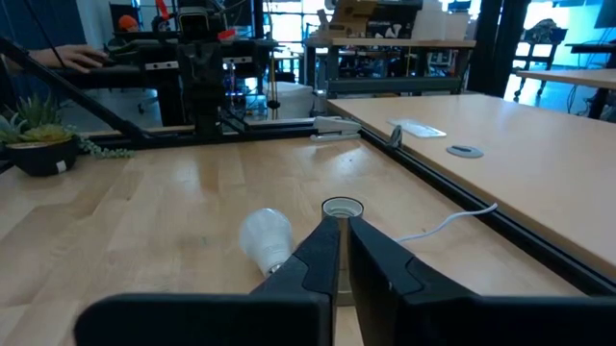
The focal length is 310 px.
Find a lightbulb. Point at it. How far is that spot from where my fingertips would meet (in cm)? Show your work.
Where the fingertips would meet: at (339, 227), depth: about 10.9 cm
Lightbulb: at (266, 235), depth: about 31.8 cm
Forward = object depth - fingertip depth = 31.8 - 10.9 = 20.9 cm
Right of the fingertips: about -5.5 cm
Down from the fingertips: about 4.4 cm
Distance = sqrt(forward^2 + right^2 + down^2) = sqrt(20.9^2 + (-5.5)^2 + 4.4^2) = 22.1 cm
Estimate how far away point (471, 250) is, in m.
0.37
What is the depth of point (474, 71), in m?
3.50
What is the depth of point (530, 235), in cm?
36.6
